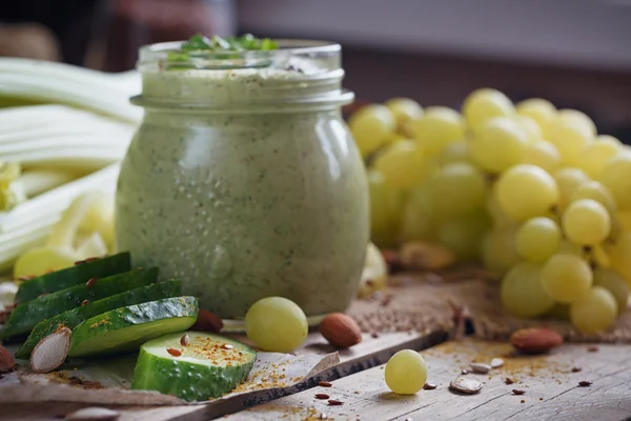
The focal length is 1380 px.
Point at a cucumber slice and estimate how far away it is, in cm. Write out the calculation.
Position in the image: (98, 309)
Edges: (16, 354), (180, 282)
Size in the image = sqrt((180 - 16)**2 + (354 - 282)**2) = 179 px
Physical size ~ 5.2 cm
Depth = focal length * physical size / size in the image = 1380 * 5.2 / 179 = 40.1 cm
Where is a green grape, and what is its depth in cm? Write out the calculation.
Position in the image: (383, 209)
Edges: (380, 173), (386, 246)
Size in the image = sqrt((386 - 380)**2 + (246 - 173)**2) = 73 px
Physical size ~ 2.9 cm
Depth = focal length * physical size / size in the image = 1380 * 2.9 / 73 = 54.8 cm
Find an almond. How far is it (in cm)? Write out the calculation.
Position in the image: (425, 256)
Edges: (401, 254), (454, 259)
Size in the image = sqrt((454 - 401)**2 + (259 - 254)**2) = 53 px
Physical size ~ 2.0 cm
Depth = focal length * physical size / size in the image = 1380 * 2.0 / 53 = 52.1 cm
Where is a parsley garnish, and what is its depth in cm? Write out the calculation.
Position in the image: (228, 43)
Edges: (182, 44), (277, 43)
Size in the image = sqrt((277 - 182)**2 + (44 - 43)**2) = 95 px
Physical size ~ 3.0 cm
Depth = focal length * physical size / size in the image = 1380 * 3.0 / 95 = 43.6 cm
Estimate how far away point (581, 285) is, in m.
0.444
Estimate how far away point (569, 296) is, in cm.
44.5
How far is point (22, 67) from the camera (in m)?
0.526
